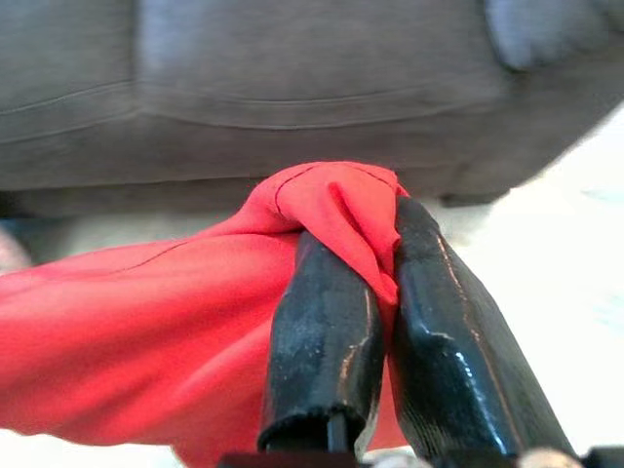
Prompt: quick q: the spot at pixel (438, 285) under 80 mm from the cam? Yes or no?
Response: Yes.

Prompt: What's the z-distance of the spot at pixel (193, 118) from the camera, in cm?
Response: 51.5 cm.

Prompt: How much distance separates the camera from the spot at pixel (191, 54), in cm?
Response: 50.1 cm.

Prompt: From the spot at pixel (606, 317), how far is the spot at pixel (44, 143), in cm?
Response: 103.5 cm.

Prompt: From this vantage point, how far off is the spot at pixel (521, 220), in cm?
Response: 88.4 cm.

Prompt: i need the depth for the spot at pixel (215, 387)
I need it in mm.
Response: 101 mm.

